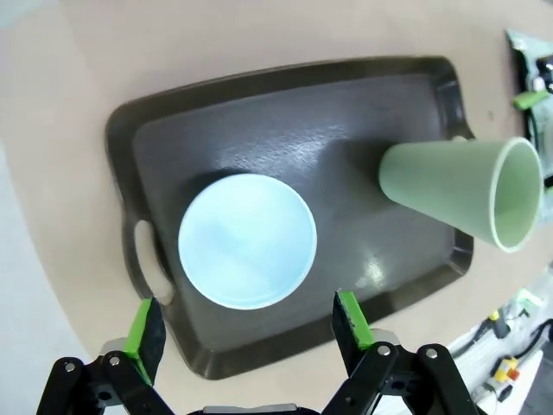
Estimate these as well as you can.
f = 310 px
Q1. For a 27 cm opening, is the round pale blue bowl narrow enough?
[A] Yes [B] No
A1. [A] Yes

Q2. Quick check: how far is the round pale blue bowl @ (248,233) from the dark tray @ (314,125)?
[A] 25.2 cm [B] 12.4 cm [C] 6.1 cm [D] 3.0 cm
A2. [B] 12.4 cm

